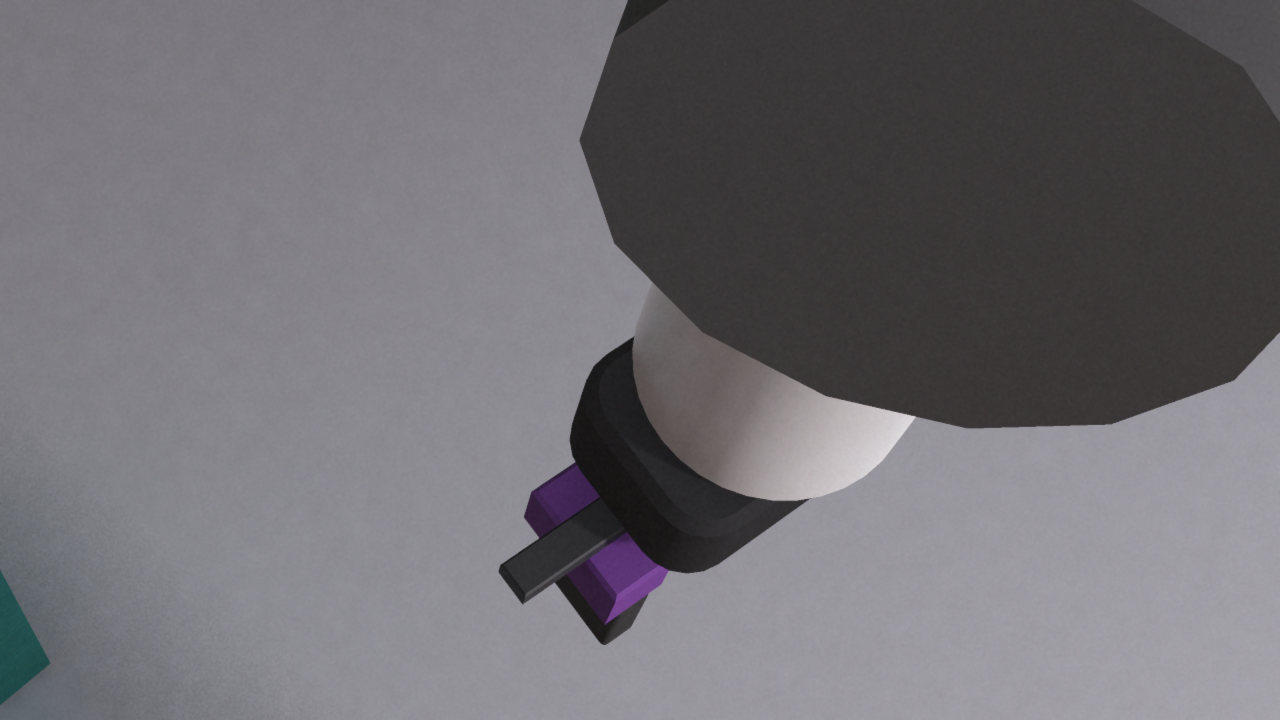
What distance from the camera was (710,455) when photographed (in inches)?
14.97

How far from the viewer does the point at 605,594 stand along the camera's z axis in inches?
16.61

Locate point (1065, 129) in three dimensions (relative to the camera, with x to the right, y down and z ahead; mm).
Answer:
(46, -25, 225)

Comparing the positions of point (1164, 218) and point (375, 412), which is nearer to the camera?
point (1164, 218)

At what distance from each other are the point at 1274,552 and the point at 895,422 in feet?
4.847

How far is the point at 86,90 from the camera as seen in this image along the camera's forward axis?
2042mm

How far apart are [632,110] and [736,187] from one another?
0.016 m

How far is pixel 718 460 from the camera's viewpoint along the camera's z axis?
38.0cm

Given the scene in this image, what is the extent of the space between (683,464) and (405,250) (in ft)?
5.108

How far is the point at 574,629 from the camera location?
170.8cm

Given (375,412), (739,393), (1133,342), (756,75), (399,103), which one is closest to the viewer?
(756,75)

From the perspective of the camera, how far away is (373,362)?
185.9 centimetres

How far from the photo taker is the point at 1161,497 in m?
1.778

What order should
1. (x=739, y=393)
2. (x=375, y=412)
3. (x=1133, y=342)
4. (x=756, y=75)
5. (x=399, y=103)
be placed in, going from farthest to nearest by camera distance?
(x=399, y=103) → (x=375, y=412) → (x=739, y=393) → (x=1133, y=342) → (x=756, y=75)

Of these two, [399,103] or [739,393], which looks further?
[399,103]

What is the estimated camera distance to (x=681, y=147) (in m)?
0.245

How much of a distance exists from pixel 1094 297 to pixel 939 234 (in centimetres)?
2.0

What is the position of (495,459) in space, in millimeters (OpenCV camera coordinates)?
(-126, 87, 1801)

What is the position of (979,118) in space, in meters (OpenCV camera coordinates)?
(0.037, -0.027, 0.227)

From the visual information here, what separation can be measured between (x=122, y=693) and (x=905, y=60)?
1.551m

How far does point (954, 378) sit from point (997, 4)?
68 millimetres

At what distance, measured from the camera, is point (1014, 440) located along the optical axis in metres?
1.811

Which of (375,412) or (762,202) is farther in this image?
(375,412)
